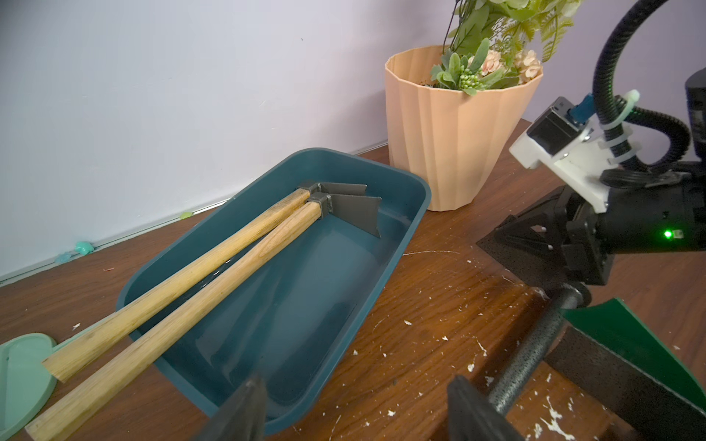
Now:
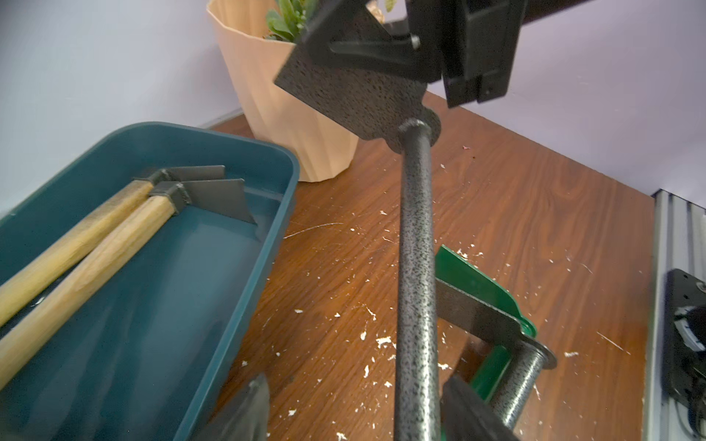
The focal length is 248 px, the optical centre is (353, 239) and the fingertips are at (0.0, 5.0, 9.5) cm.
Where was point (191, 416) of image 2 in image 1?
[324, 374]
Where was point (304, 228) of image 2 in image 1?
[421, 250]
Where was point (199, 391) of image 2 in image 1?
[333, 355]
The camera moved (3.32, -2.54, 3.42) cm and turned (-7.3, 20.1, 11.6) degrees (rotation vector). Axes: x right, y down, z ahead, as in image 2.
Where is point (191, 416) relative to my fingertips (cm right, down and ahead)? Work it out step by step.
Match in image 1: (324, 374)
Lens distortion: small
Corrected for the turn = (324, 374) rotated by (7.3, -20.1, -11.6) degrees = (260, 357)
Parallax in x = 260 - 191 = 69 px
Pixels from centre = 260 - 353 = -93 px
Depth = (focal length × move right - pixels from centre × move ahead) / parallax = (248 × 3.32 - (-93) × 3.42) / 69 = (823.36 - (-318.06)) / 69 = 1141.42 / 69 = 16.5 cm
Right of the camera ≈ -10.9 cm
Down from the camera ≈ 11.0 cm
Offset = (right, down, depth) - fingertips = (-10.9, 11.0, 16.5) - (0.0, 5.0, 9.5) = (-10.9, 6.0, 7.0) cm
Would the fingertips close on that exact spot? no
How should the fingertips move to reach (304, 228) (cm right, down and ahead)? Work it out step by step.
Match in image 1: (421, 250)
Lens distortion: small
Corrected for the turn = (421, 250) rotated by (7.3, -20.1, -11.6) degrees = (330, 214)
Parallax in x = 330 - 304 = 26 px
Pixels from centre = 330 - 353 = -23 px
Depth = (focal length × move right - pixels from centre × move ahead) / parallax = (248 × 3.32 - (-23) × 3.42) / 26 = (823.36 - (-78.66)) / 26 = 902.02 / 26 = 34.7 cm
Right of the camera = (x - centre x) × depth / focal length = (304 - 353) × 34.7 / 248 = -6.9 cm
Down from the camera = (y - centre y) × depth / focal length = (228 - 239) × 34.7 / 248 = -1.5 cm
Offset = (right, down, depth) - fingertips = (-6.9, -1.5, 34.7) - (0.0, 5.0, 9.5) = (-6.9, -6.5, 25.2) cm
Would the fingertips close on that exact spot? no
